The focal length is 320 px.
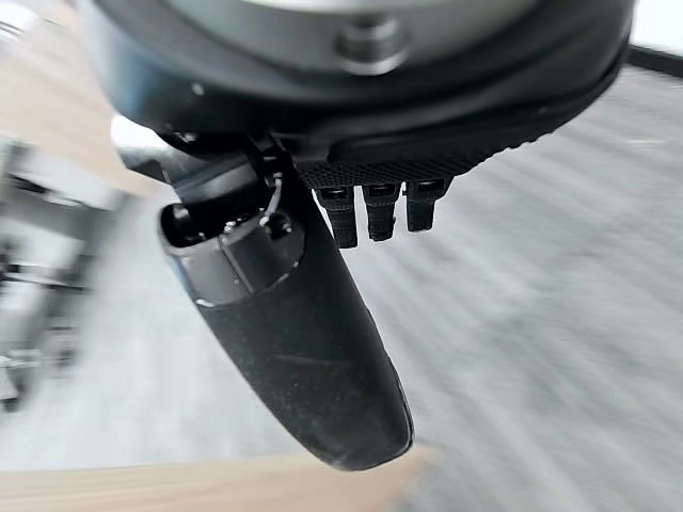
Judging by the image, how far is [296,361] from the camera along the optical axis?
0.239 ft

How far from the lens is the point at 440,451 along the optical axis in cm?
60.0

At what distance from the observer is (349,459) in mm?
98

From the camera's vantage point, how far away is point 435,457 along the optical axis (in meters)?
0.60

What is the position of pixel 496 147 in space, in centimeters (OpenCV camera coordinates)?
(3.1, -2.4, 6.5)

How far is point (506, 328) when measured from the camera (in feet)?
1.99

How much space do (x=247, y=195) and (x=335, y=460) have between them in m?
0.08

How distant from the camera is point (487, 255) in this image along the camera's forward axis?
685 millimetres

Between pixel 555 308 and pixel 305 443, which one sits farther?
pixel 555 308

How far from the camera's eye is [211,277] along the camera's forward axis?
2.31 inches

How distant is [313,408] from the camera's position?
8.3 centimetres

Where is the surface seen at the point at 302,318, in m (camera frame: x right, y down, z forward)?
(-0.008, 0.011, 0.068)

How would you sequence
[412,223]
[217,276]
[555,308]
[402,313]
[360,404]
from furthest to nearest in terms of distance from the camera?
[402,313] → [555,308] → [412,223] → [360,404] → [217,276]

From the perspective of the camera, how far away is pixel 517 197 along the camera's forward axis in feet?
2.29

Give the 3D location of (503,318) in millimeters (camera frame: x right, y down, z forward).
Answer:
(312, 99, 616)

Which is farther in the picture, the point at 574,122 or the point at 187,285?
the point at 574,122

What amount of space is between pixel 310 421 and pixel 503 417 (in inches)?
23.53

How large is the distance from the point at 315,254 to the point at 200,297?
0.077 ft

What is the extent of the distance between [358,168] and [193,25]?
0.123 ft

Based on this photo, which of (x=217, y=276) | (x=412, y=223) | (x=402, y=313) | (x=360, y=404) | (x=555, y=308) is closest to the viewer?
(x=217, y=276)

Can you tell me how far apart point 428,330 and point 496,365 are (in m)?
0.15

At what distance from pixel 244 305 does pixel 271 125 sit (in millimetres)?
33

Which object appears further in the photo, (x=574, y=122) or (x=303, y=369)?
(x=574, y=122)
